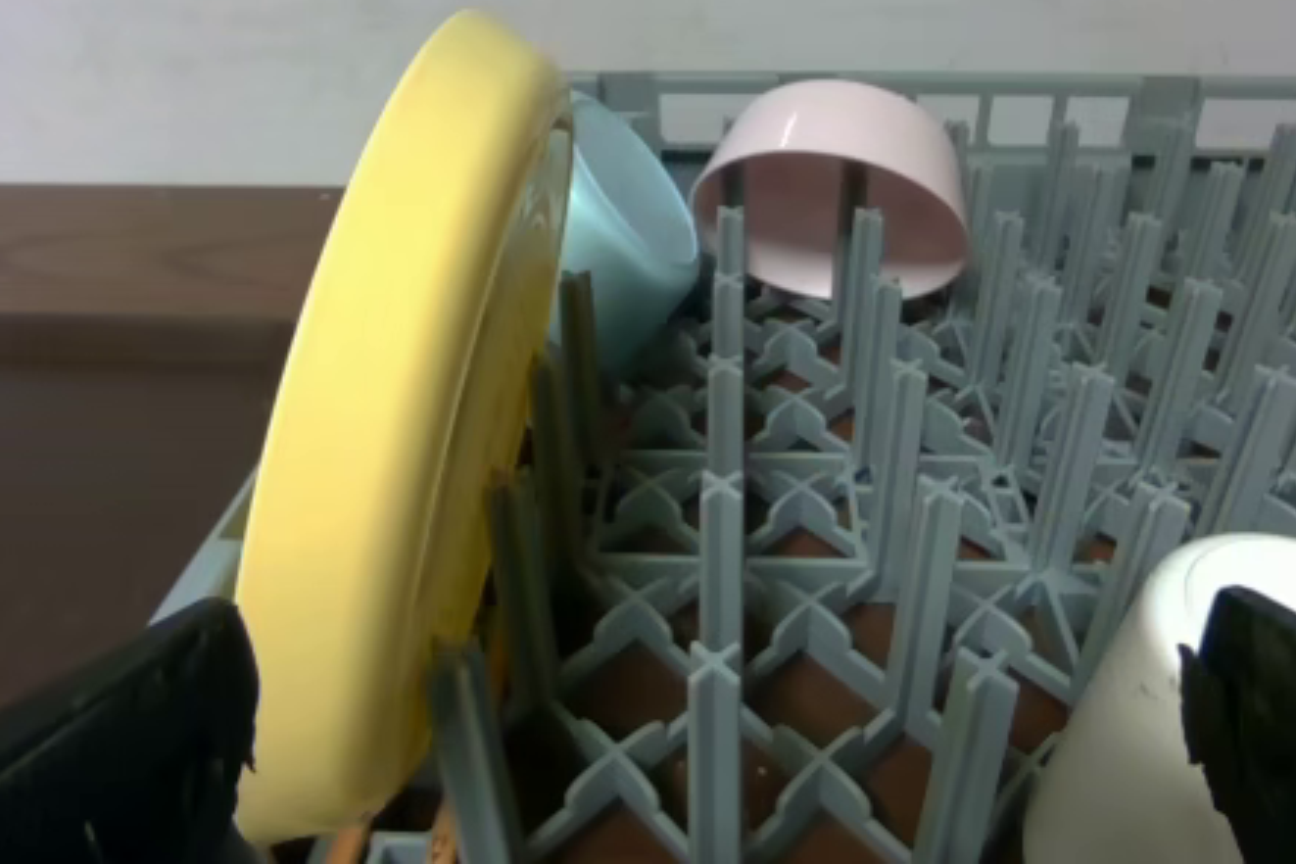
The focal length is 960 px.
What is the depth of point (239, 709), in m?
0.091
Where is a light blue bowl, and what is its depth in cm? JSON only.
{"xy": [633, 245], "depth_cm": 35.9}
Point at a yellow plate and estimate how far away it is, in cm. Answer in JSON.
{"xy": [398, 421], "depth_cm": 14.5}
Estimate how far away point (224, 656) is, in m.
0.089
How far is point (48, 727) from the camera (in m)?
0.072
